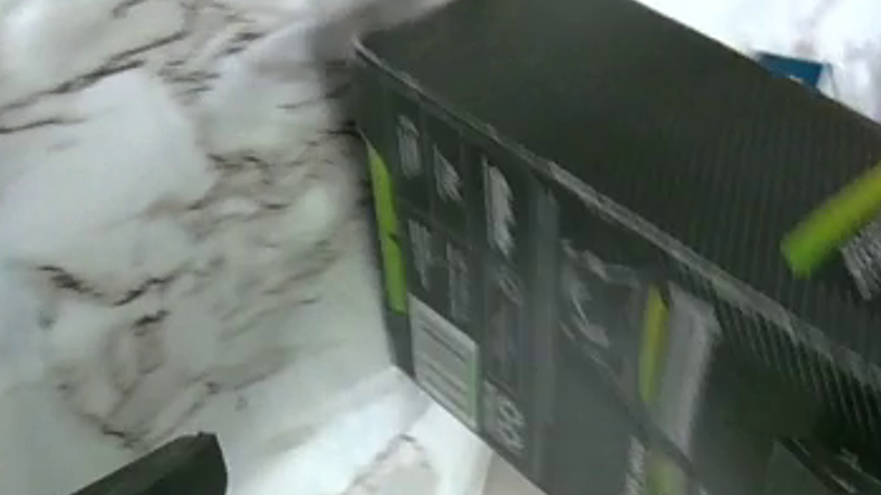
### Left or right of the claw is the box at <665, 263>?
right

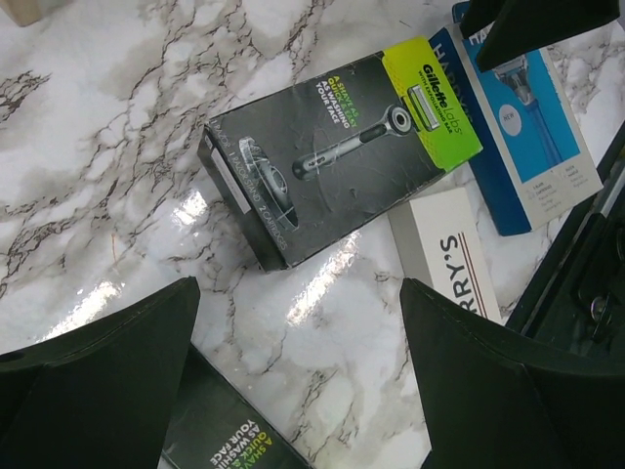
### Left or right of the claw is the blue razor pack?
right

